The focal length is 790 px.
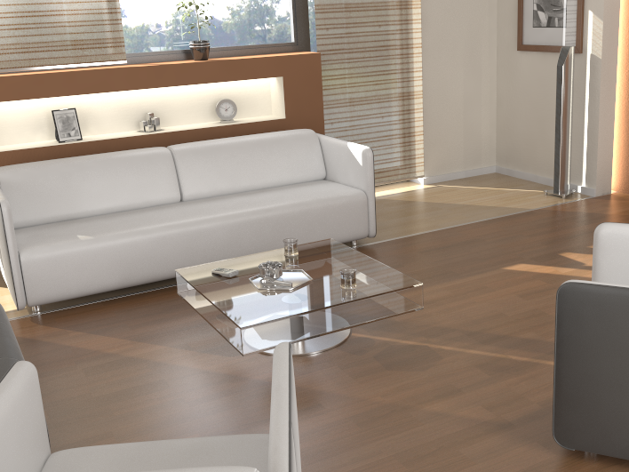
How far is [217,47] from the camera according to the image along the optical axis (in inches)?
235

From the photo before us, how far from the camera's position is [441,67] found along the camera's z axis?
21.9 feet

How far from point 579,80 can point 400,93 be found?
1.44 m

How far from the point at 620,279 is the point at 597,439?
0.78 m

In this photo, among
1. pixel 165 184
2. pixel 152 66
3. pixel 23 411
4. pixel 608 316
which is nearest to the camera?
pixel 23 411

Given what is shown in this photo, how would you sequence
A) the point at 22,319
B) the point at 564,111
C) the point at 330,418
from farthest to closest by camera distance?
the point at 564,111 → the point at 22,319 → the point at 330,418

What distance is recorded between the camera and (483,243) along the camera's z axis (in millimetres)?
5138

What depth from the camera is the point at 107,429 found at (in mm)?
3126

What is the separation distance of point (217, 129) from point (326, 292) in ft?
8.38

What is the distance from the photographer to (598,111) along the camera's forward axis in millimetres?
5954

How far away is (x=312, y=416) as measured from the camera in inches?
123

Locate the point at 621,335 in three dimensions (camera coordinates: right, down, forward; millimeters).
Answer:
(983, 319, 2482)

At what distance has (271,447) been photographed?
67.2 inches

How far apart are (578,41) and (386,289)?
3427 millimetres

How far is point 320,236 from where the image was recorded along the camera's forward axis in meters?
5.00

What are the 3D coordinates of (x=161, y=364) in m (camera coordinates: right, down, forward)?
(-0.70, 0.59, 3.66)

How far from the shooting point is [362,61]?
20.6 feet

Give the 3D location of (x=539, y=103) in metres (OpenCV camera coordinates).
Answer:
(1.89, -1.11, 6.52)

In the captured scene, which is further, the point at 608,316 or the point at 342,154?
the point at 342,154

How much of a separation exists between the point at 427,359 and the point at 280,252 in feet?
3.52

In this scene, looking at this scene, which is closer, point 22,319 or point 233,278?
point 233,278

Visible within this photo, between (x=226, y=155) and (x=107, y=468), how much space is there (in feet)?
10.9

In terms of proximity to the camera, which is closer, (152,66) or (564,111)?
(152,66)
